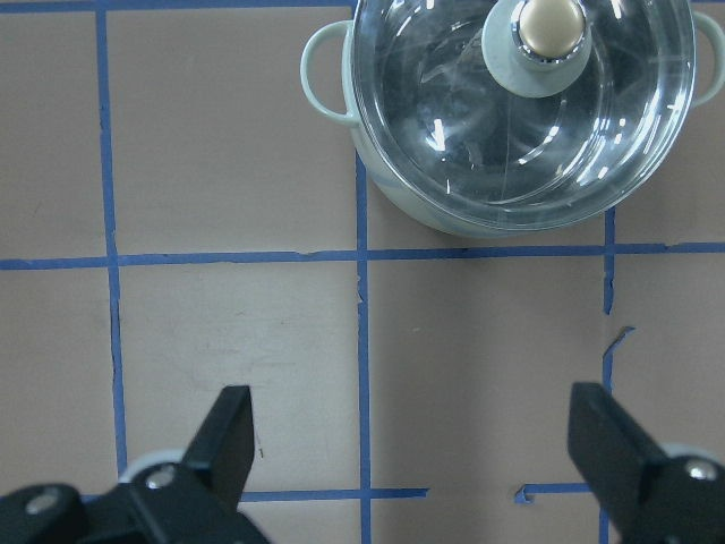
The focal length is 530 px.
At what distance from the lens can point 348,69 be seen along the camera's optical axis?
370 mm

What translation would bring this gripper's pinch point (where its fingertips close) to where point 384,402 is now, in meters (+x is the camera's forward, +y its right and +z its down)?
(0.354, 0.001, 0.090)

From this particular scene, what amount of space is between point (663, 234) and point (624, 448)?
45.8 cm

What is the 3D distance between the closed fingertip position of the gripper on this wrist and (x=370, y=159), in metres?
0.266

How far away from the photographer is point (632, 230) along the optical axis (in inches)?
19.83

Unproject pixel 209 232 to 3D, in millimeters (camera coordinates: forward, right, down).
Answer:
(499, -153, -35)

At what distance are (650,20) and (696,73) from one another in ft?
0.163

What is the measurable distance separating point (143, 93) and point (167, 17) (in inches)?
2.84

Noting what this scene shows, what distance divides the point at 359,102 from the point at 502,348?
0.275m

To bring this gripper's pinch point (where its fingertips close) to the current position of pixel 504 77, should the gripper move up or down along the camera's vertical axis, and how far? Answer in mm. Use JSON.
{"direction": "up", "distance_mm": 158}

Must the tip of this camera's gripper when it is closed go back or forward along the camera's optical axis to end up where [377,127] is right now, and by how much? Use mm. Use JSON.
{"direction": "forward", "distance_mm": 210}

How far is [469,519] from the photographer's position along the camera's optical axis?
1.717 ft

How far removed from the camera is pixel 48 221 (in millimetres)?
495

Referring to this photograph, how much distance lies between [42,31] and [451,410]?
520mm

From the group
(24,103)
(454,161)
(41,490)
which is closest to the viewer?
(41,490)

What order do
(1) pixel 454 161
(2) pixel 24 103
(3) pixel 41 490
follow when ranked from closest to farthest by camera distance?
(3) pixel 41 490, (1) pixel 454 161, (2) pixel 24 103

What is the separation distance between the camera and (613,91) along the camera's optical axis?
0.390 meters

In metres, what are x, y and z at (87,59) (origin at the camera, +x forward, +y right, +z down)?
(0.485, -0.261, -0.193)

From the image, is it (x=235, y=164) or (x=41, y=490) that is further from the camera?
(x=235, y=164)

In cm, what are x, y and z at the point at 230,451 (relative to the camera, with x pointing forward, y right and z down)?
(12.2, -3.3, 4.2)

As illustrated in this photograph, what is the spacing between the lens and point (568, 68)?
31.9cm

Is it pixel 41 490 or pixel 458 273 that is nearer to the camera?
pixel 41 490

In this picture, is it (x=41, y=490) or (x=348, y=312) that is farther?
(x=348, y=312)

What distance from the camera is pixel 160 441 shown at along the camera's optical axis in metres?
0.513

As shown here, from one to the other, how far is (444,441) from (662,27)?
391 millimetres

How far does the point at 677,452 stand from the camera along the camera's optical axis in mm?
521

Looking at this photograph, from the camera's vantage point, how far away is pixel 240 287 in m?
0.503
